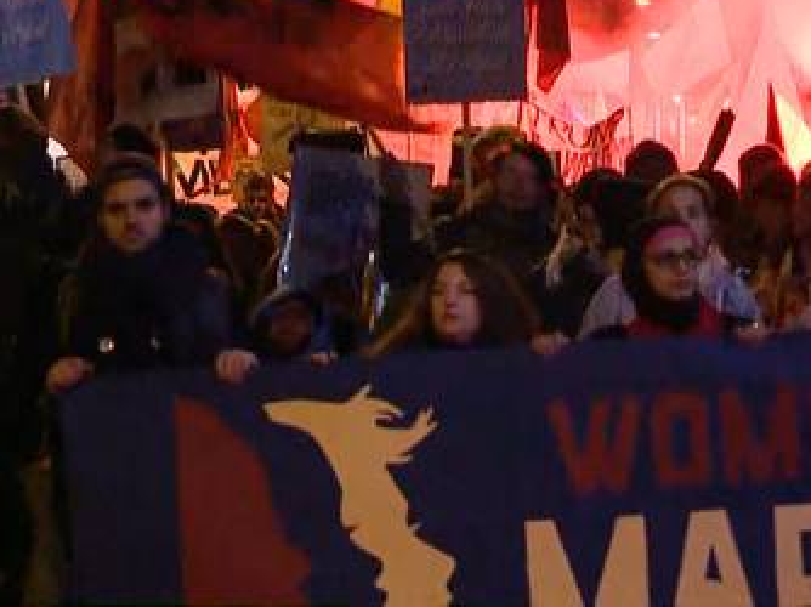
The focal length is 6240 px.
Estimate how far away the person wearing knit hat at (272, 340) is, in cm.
1857.8
